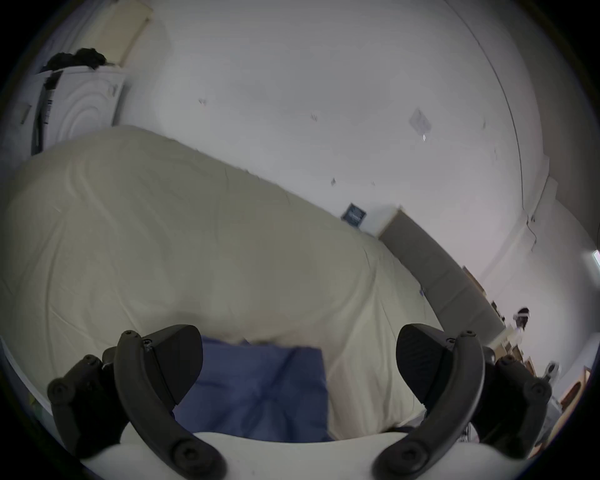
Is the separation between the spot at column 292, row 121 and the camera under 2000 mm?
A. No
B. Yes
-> B.
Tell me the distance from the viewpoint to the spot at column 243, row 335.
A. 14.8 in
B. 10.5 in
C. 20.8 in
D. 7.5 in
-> B.
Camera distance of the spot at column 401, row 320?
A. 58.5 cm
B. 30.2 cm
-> A.
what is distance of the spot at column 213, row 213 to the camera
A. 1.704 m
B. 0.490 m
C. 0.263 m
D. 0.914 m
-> B.
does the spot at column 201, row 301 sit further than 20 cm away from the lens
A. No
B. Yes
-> B.
